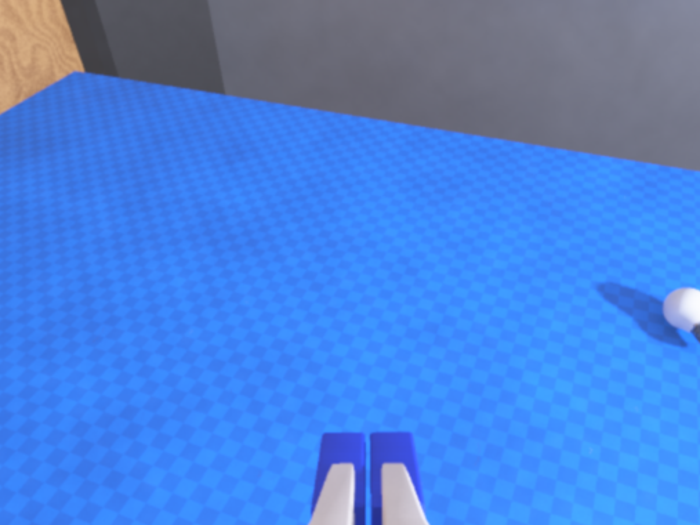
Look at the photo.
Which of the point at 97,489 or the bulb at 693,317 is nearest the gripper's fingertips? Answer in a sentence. Between the point at 97,489 and the bulb at 693,317, my fingertips are closest to the point at 97,489.
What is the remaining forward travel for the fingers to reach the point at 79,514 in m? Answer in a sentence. The axial distance from the jaws to the point at 79,514 is 0.097 meters.
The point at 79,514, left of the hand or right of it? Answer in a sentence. From the hand's current position, the point at 79,514 is to the left.
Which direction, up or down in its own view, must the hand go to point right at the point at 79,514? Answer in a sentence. In the camera picture, the jaws need to travel toward the point at 79,514 by going down.
